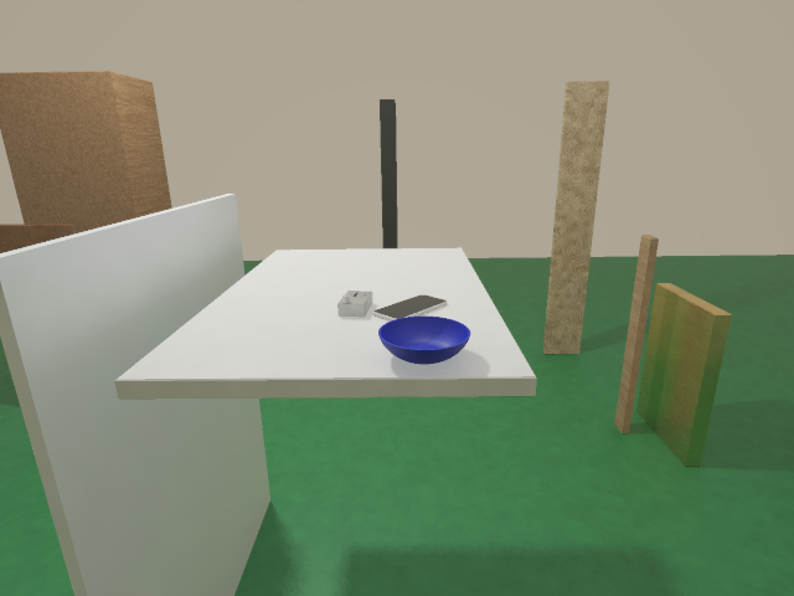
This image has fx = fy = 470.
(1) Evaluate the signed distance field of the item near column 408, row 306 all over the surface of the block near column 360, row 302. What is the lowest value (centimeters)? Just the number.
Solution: 1.3
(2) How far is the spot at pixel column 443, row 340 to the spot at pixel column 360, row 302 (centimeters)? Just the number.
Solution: 20.3
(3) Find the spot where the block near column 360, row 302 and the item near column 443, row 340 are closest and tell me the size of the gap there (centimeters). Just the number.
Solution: 13.0
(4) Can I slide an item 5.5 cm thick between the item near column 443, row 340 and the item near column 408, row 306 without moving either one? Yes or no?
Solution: Yes
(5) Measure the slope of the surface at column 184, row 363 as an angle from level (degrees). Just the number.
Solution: 0
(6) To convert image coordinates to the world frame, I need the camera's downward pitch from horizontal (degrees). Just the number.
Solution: 18
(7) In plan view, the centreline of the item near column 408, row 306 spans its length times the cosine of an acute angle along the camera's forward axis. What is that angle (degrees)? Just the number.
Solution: 44
